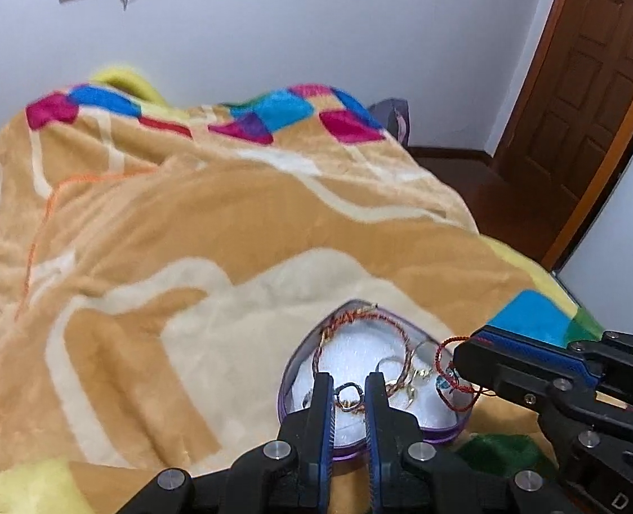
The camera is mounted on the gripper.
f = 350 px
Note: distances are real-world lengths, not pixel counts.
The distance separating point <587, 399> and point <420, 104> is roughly 184 cm.
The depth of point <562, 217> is 154 cm.
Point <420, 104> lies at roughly 164 cm from the camera.
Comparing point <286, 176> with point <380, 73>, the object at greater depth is point <380, 73>.
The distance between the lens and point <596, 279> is 92 cm.
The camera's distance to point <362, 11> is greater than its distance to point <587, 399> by 112 cm.
